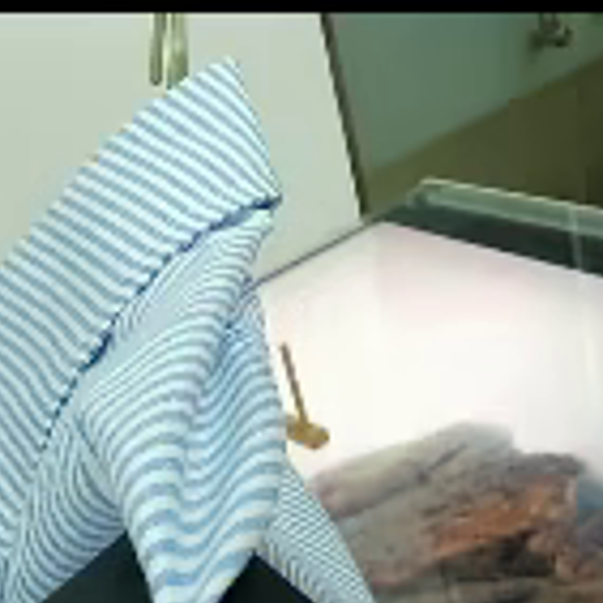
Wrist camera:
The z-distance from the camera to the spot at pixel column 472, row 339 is 106 centimeters.
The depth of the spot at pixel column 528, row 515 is 78 centimeters.
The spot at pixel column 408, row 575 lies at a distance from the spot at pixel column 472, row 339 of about 37 centimeters.
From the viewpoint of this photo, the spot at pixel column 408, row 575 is 74 centimeters away.
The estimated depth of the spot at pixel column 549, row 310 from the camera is 108 centimeters.
